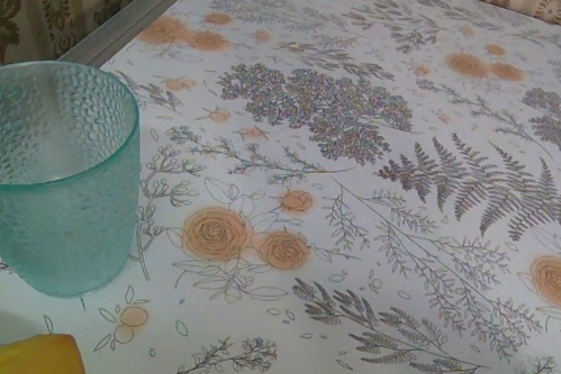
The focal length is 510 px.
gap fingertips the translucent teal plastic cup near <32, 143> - 21.0 centimeters.
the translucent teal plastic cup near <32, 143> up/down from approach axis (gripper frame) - Down 2.2 centimeters.
